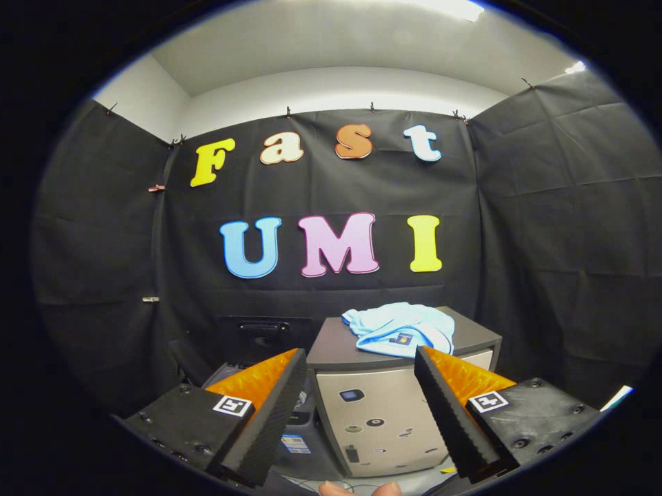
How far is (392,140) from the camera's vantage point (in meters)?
1.05

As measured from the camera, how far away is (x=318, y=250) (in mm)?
1012

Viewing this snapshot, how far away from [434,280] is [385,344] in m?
0.70

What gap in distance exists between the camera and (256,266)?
101.7 centimetres

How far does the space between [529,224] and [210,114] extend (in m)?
2.11

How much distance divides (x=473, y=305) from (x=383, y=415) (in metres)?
0.86

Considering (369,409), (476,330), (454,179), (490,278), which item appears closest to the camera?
(369,409)

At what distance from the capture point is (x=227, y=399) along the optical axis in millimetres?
65

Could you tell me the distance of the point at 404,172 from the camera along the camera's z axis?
103.1 cm

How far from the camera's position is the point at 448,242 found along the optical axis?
3.190 ft

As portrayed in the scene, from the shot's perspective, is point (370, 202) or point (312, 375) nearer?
point (312, 375)

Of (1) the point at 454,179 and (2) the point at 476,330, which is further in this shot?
(1) the point at 454,179

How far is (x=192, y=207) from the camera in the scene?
1.08 m

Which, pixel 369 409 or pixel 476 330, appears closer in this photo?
pixel 369 409

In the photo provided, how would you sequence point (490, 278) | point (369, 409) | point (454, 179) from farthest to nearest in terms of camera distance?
1. point (454, 179)
2. point (490, 278)
3. point (369, 409)

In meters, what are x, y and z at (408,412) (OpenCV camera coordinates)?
(0.146, 0.394, 0.328)

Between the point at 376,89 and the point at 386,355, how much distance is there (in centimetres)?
163.8

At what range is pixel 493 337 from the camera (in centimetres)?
32.4

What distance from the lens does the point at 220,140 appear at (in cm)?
112.5

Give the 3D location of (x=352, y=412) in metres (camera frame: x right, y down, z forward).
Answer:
(0.028, 0.385, 0.340)

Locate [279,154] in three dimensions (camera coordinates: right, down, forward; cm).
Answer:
(-28.4, -56.3, 108.2)

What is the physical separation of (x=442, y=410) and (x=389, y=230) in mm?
975

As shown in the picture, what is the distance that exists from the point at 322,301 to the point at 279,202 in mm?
563
